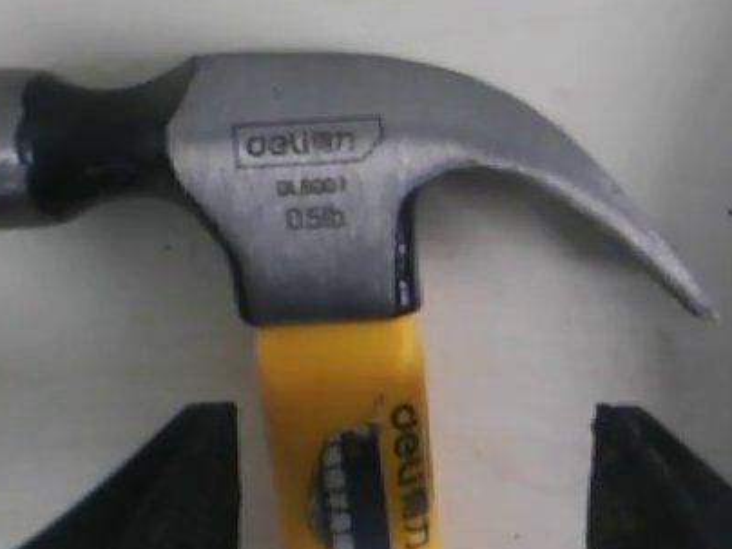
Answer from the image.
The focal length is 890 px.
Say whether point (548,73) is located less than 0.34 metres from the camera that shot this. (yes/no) yes
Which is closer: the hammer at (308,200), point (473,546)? the hammer at (308,200)
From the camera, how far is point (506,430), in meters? 0.151 metres
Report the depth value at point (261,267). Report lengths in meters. 0.116 metres
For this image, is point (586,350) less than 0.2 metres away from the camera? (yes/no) yes
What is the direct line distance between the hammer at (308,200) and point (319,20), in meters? 0.040 metres
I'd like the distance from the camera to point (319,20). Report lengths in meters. 0.140 metres
